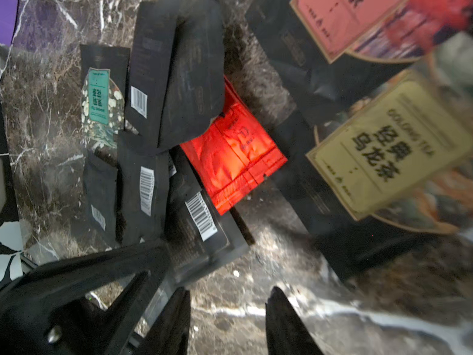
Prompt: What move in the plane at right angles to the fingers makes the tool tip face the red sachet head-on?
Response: right by 0.5 centimeters; up by 4.5 centimeters

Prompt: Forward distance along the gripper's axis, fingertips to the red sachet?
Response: 4.9 centimeters

